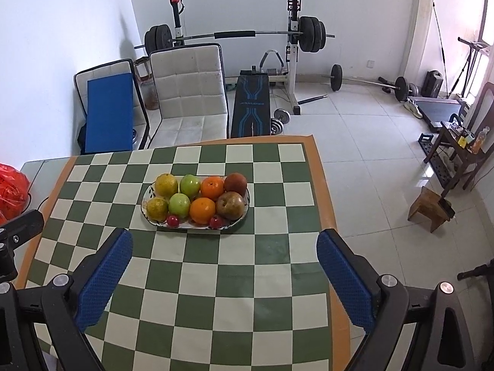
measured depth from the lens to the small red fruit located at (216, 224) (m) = 0.51
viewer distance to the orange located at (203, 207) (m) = 0.53
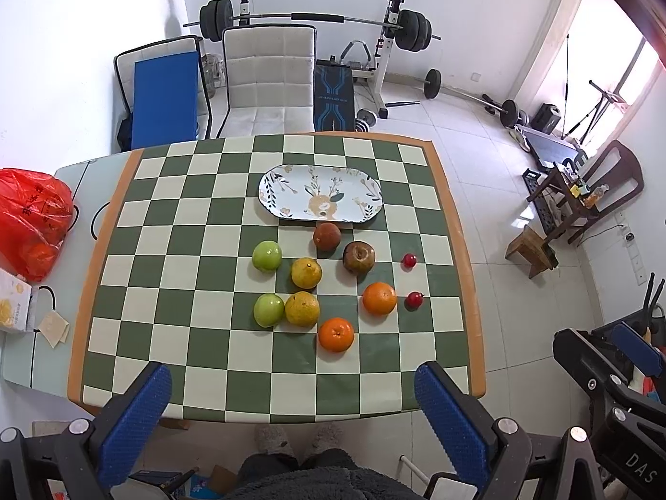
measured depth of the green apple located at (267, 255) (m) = 0.55
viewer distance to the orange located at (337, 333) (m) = 0.49
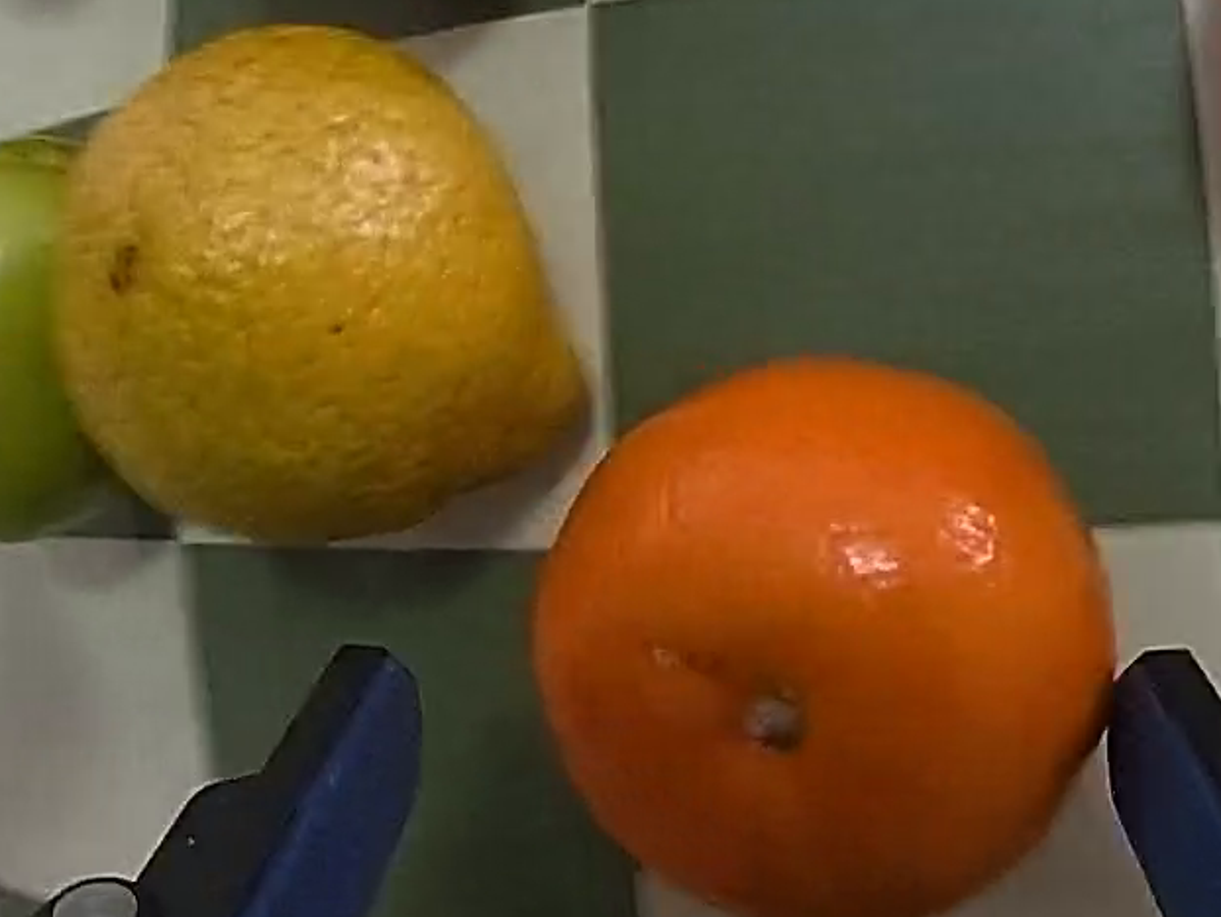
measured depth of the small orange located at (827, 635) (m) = 0.10
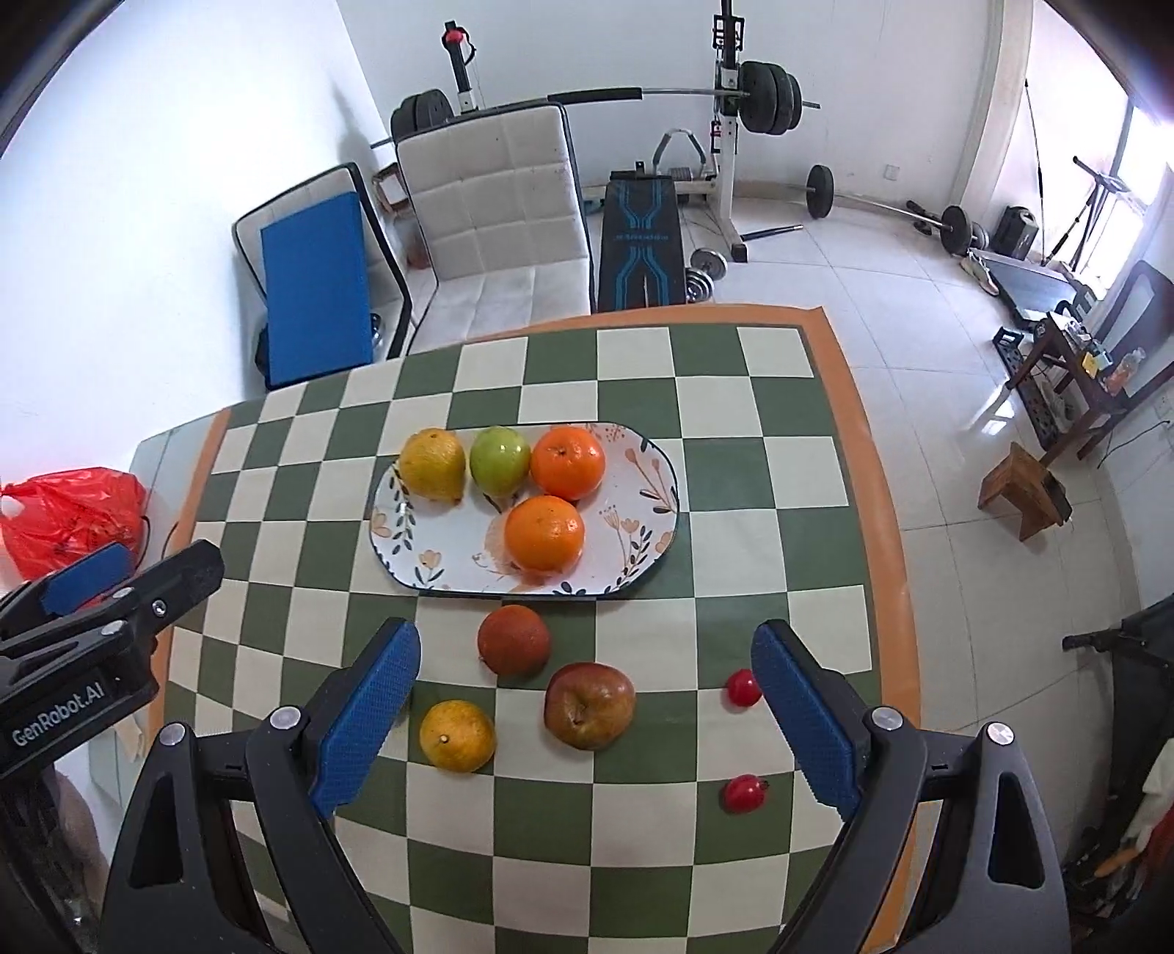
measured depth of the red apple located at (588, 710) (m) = 0.28
